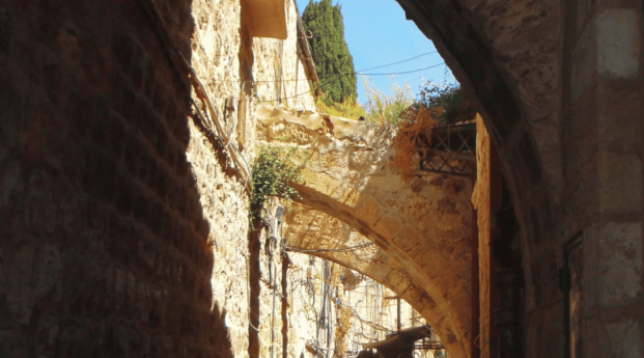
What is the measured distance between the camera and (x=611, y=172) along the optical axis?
7.82ft

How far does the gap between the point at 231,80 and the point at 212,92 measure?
1.01 meters

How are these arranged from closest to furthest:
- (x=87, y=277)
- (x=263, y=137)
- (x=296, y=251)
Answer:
(x=87, y=277)
(x=263, y=137)
(x=296, y=251)

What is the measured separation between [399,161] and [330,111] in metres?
1.55

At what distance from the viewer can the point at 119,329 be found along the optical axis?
3972 mm

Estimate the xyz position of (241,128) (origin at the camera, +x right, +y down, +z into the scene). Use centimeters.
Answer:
(-77, -48, 786)

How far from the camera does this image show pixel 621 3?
2512 mm

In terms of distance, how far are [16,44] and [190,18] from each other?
280cm

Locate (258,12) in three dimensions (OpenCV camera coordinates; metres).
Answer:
(-0.62, -1.64, 8.15)

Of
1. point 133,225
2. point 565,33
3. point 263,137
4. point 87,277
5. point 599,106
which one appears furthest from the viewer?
point 263,137

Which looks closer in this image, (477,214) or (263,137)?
(477,214)

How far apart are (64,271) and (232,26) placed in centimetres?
426

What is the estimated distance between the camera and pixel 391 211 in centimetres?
1002

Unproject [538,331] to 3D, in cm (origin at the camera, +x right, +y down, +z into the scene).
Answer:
(91, 64, 332)

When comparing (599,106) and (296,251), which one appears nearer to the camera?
(599,106)

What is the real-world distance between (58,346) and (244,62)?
17.8 ft

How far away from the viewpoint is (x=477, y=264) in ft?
27.2

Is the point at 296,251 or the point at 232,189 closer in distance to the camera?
the point at 232,189

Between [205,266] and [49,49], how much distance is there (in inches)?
127

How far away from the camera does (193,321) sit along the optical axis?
5.69m

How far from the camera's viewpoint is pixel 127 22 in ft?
13.6

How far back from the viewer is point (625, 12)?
8.24ft

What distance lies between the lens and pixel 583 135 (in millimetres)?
2646
